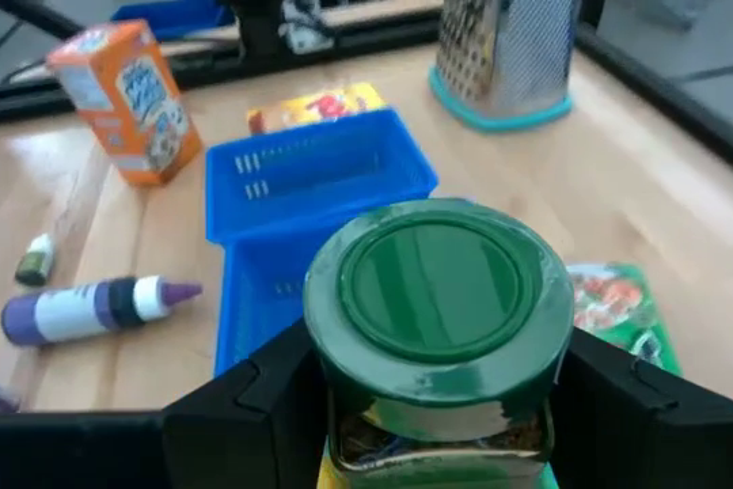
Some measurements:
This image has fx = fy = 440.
### Teleop here, how wide is the green-lidded bottle at (440, 299) so I can set the jaws? In cm, please. A rough figure will do.
roughly 4 centimetres

### Guess how far the green-lidded bottle at (440, 299) is from the lens. In cm, please. A rough figure will do.
roughly 7 centimetres

